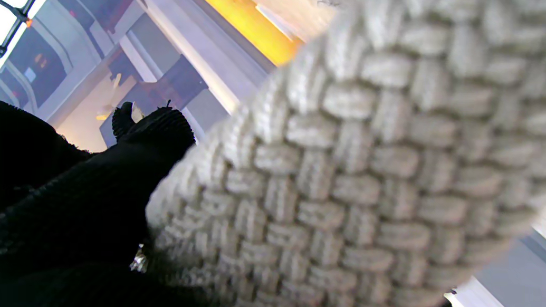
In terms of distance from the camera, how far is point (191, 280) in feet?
0.22

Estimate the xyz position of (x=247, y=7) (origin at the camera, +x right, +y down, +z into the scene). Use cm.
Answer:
(-5.1, -29.1, 58.7)

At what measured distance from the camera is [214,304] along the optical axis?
0.210 ft

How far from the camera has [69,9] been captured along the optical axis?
0.79 metres

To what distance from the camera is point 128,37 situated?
69.6cm

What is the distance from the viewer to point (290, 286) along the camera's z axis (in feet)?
0.20

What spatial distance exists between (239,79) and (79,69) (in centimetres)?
49.0

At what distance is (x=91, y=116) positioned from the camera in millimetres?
663

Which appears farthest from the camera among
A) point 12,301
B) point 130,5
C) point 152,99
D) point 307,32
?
point 130,5

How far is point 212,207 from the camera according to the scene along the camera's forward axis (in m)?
0.06

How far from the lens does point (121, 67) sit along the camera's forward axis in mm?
674

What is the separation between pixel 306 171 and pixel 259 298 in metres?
0.03

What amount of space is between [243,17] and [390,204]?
0.60 metres

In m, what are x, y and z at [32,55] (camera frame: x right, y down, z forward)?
(-0.707, -0.287, 0.828)

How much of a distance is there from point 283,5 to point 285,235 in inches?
17.46

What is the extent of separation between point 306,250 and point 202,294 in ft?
0.09

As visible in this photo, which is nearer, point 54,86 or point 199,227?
point 199,227

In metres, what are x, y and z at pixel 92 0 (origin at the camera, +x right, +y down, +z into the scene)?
(-0.487, -0.412, 0.773)

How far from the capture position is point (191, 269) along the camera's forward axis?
0.07 meters

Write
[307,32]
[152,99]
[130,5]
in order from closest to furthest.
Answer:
[307,32]
[152,99]
[130,5]

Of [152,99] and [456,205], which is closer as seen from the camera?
[456,205]

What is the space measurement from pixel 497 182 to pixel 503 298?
376mm
